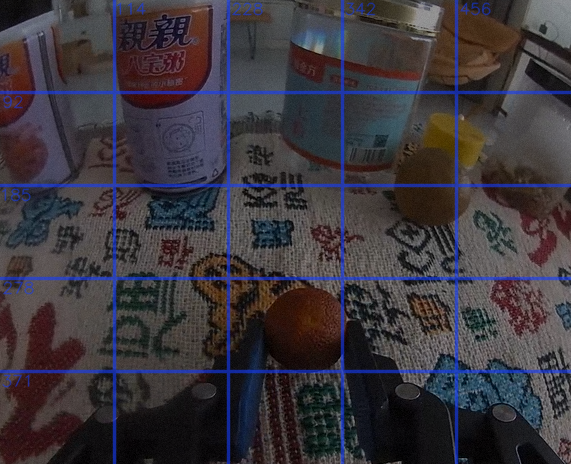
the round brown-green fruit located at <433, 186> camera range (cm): 17.0
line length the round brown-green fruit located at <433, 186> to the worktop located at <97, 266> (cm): 18.9
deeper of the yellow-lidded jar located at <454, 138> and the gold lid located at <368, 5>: yellow-lidded jar
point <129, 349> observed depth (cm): 12.2
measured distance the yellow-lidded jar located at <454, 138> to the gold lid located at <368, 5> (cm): 10.6
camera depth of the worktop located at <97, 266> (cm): 15.0
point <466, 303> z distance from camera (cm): 15.2
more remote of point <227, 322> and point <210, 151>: point <210, 151>
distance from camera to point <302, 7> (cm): 15.0
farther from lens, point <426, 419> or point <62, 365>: point <62, 365>
